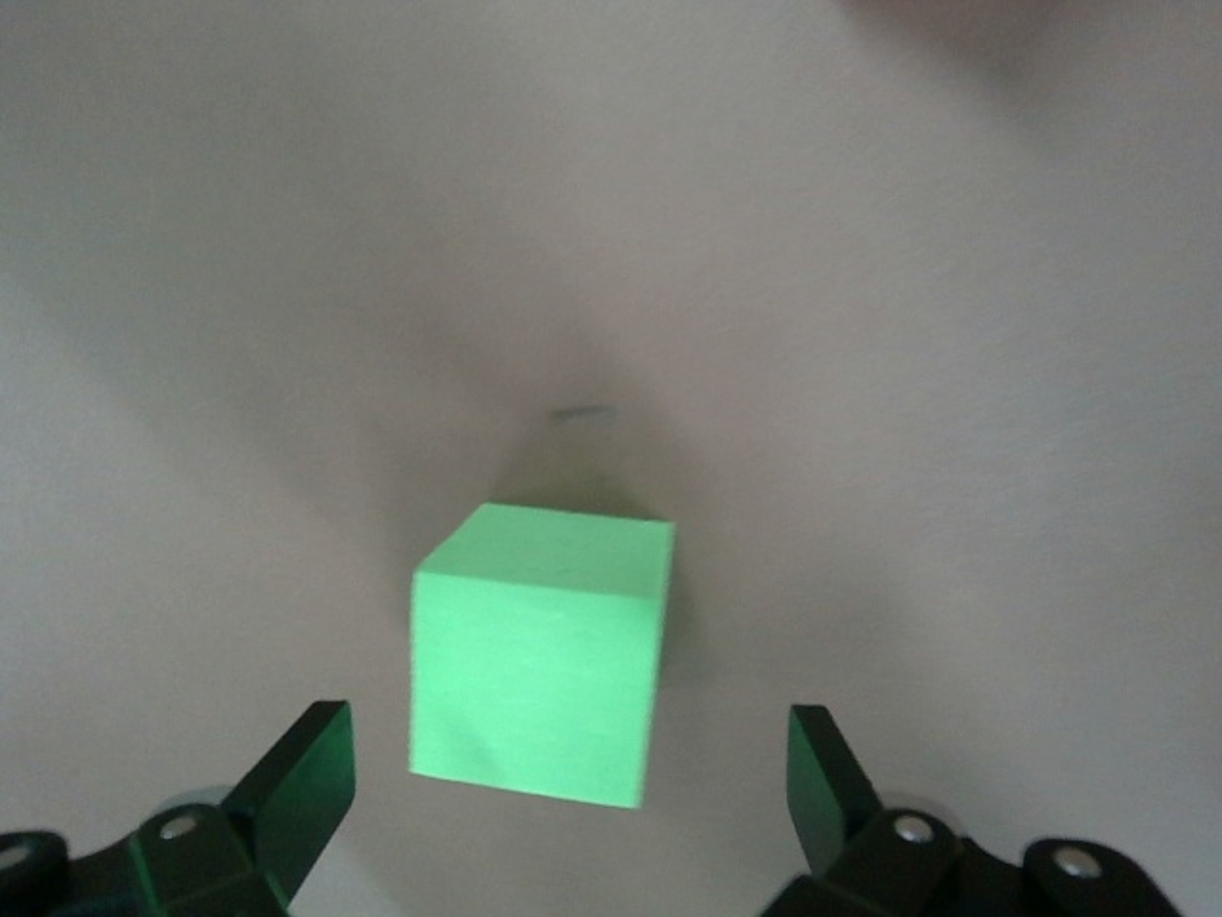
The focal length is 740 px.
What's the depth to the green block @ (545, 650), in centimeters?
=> about 17.8 cm
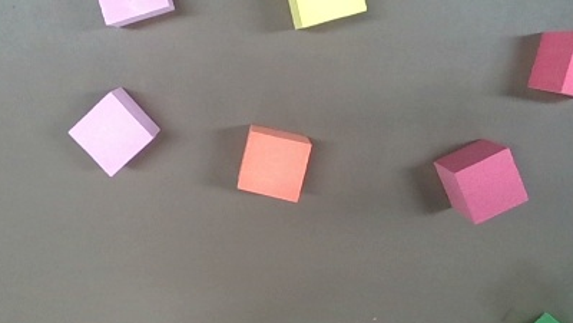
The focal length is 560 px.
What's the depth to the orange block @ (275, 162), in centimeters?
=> about 54.9 cm
